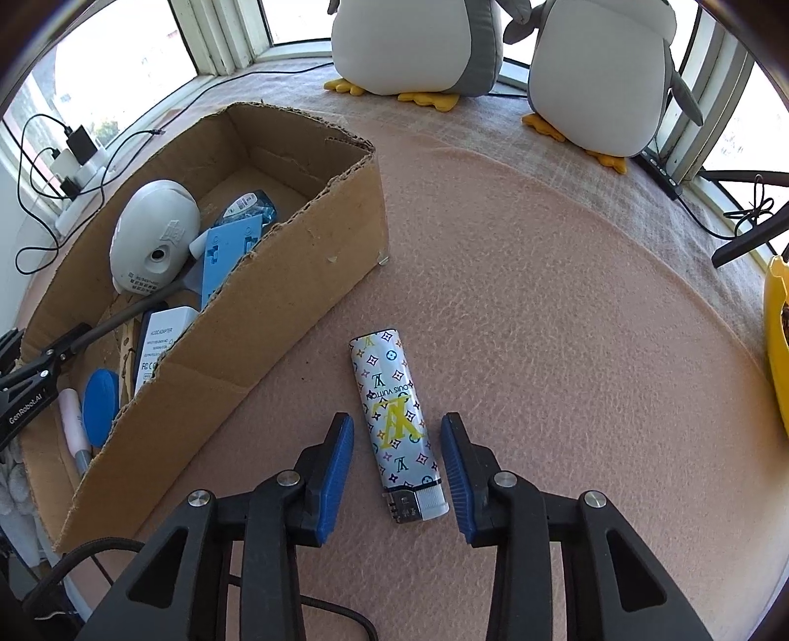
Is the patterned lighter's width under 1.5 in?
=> Yes.
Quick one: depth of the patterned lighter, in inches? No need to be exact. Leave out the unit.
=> 5
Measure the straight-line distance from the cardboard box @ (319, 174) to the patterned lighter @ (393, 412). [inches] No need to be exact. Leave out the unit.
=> 5
